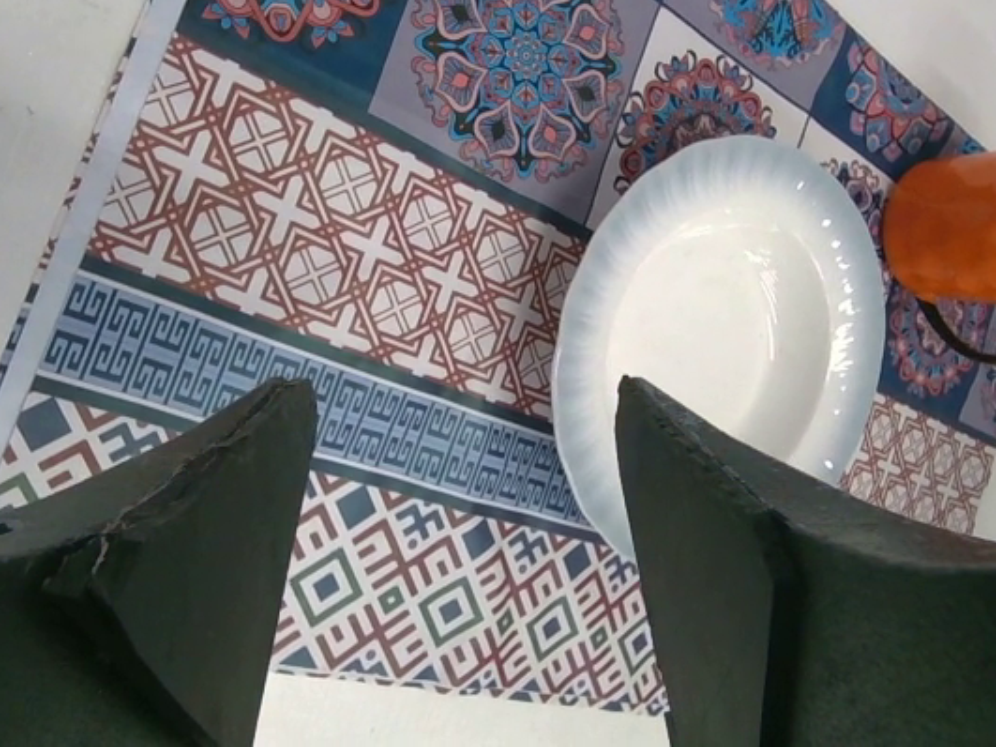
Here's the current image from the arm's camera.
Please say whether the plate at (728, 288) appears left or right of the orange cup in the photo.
left
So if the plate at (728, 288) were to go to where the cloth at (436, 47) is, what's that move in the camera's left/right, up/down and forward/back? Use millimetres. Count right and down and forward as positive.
(-147, -97, -73)
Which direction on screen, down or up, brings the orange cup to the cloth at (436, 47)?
up
